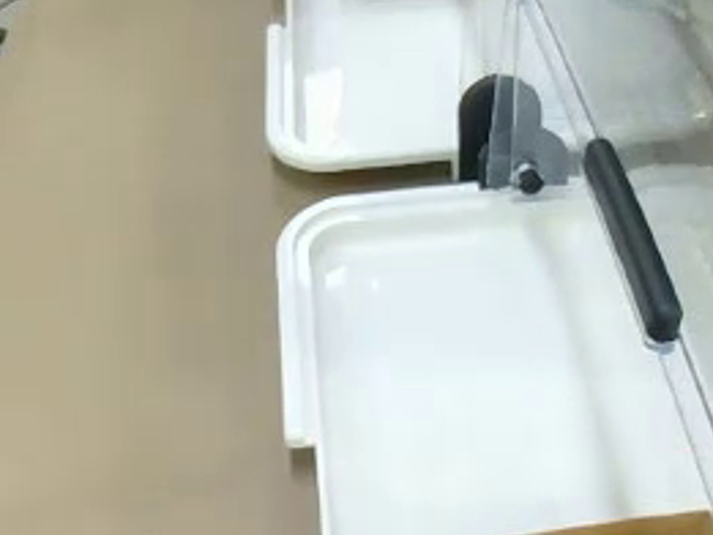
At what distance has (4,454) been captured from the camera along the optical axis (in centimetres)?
52.2

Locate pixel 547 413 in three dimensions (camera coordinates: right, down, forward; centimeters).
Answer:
(10.0, 7.6, 50.9)

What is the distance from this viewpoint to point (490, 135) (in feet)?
2.003

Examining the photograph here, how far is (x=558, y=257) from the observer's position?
58.8 cm

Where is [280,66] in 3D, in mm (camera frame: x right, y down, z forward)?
(-57, -148, 721)

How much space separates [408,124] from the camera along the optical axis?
2.252ft

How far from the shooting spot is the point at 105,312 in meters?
0.594

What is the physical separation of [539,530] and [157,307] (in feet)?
0.922

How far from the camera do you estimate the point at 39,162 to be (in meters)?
0.710

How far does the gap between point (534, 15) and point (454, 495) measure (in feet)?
0.776

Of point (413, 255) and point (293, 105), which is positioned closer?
point (413, 255)

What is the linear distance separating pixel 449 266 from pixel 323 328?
87 millimetres

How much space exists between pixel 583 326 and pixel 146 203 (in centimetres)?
30.4

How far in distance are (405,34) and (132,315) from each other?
33.2 centimetres

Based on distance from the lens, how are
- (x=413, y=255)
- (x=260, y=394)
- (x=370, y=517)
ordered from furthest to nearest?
(x=413, y=255)
(x=260, y=394)
(x=370, y=517)

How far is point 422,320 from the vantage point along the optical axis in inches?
22.01

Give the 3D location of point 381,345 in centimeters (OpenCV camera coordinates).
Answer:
(1.4, 4.3, 55.0)

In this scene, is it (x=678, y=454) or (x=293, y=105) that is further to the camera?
(x=293, y=105)

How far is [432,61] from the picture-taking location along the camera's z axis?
0.743 m

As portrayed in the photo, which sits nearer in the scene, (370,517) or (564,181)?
(370,517)

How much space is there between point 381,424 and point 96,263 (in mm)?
229

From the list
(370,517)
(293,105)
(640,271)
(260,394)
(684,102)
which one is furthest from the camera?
(293,105)

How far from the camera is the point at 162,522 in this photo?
48.7cm
